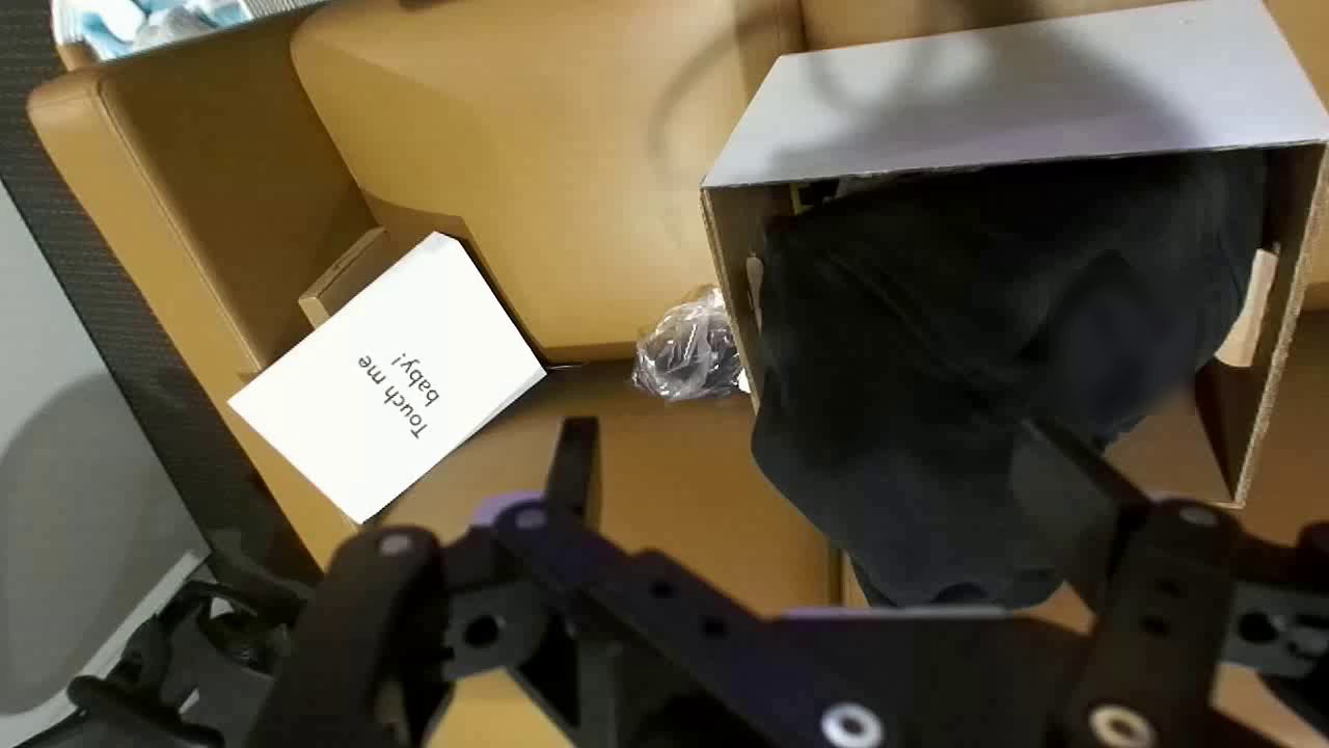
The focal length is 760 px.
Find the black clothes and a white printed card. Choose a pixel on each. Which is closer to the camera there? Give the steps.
Black clothes: pixel (914, 354), depth ≈ 53.6 cm
White printed card: pixel (389, 375), depth ≈ 90.4 cm
Compare the depths: 53.6 < 90.4
Answer: black clothes
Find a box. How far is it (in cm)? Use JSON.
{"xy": [996, 98], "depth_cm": 55.9}
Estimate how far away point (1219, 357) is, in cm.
58.2
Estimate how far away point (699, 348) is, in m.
0.913
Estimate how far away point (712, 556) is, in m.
0.794
